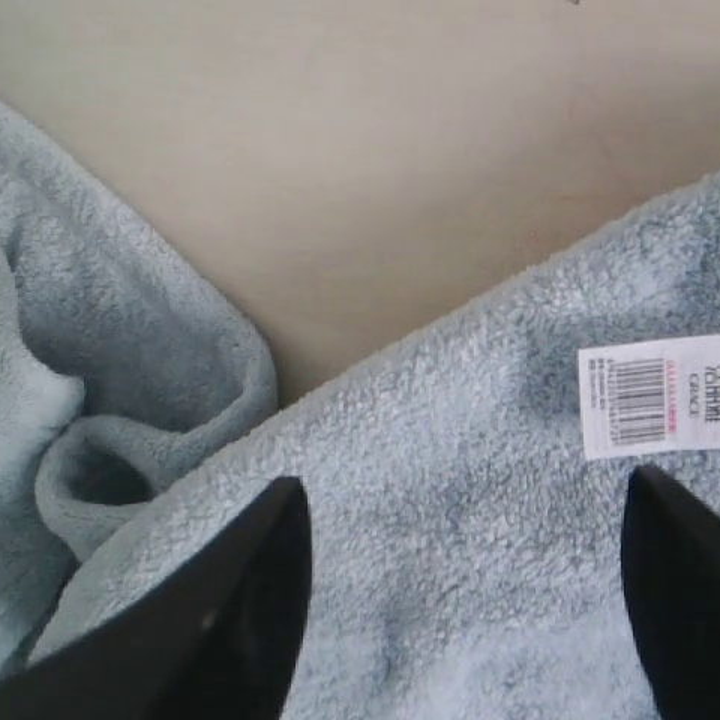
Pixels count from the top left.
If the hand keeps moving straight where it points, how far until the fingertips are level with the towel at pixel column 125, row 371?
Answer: around 13.7 cm
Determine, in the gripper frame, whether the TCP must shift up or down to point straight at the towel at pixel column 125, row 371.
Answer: down
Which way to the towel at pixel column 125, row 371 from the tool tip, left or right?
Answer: left
